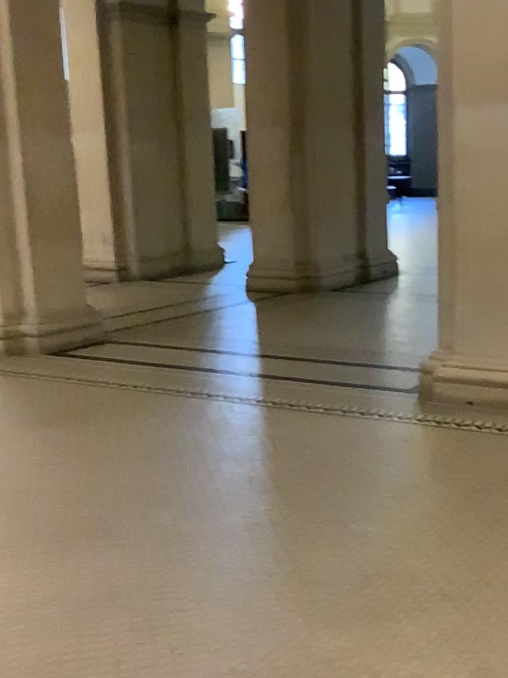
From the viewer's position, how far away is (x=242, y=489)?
4940 mm

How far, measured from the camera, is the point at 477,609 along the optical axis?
11.7 feet

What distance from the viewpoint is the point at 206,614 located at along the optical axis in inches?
144

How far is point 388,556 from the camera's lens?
13.3 ft

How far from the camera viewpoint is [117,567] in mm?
4100
